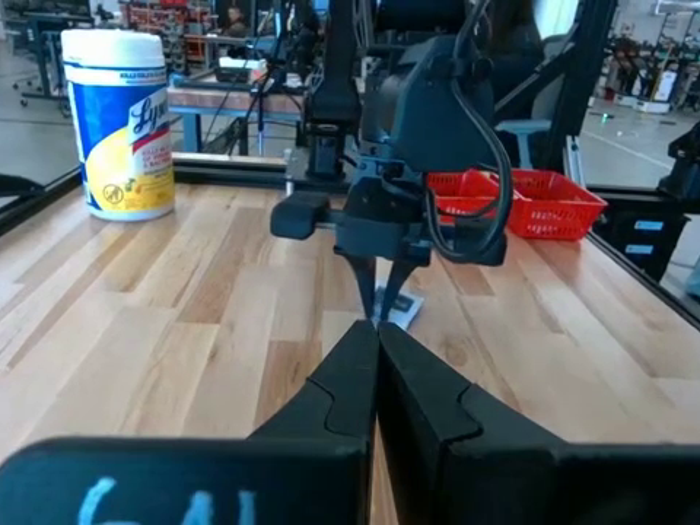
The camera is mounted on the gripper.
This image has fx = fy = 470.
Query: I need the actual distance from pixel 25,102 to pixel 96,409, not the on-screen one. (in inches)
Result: 225.2in
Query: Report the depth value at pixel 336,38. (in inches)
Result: 23.2in
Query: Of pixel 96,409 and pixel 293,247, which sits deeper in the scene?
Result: pixel 293,247
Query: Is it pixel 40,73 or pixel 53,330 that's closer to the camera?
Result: pixel 53,330
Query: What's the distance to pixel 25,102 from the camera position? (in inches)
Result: 186.7in
